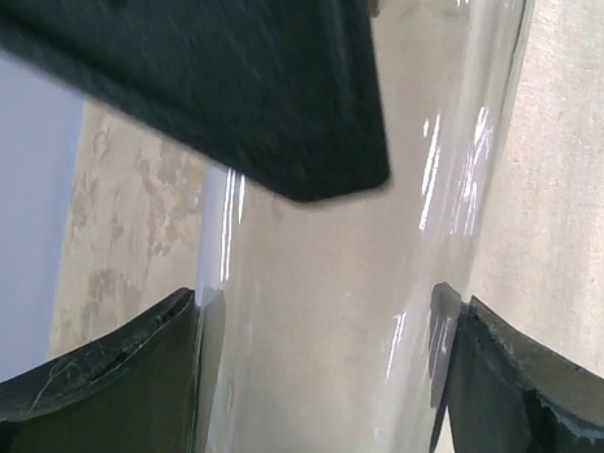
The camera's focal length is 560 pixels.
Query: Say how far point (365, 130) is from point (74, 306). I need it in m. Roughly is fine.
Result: Around 0.63 m.
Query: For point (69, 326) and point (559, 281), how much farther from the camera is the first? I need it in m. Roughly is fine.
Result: Around 0.36 m.
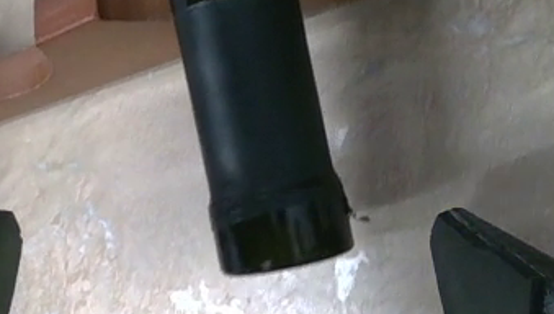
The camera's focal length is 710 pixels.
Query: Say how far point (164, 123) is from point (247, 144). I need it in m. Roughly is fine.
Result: Around 0.08 m.
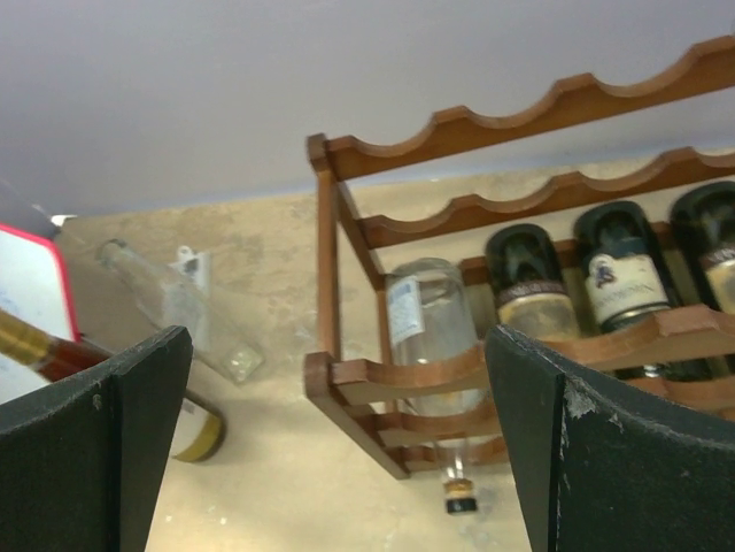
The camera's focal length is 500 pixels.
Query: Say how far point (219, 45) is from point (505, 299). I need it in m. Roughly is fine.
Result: Around 0.43 m.
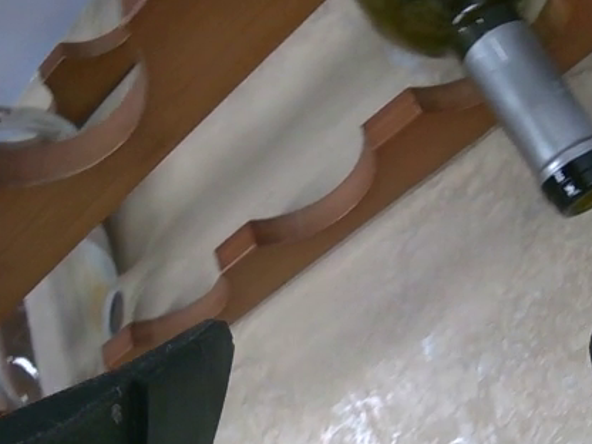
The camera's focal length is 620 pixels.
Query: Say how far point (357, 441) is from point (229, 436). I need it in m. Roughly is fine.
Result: Around 0.08 m.
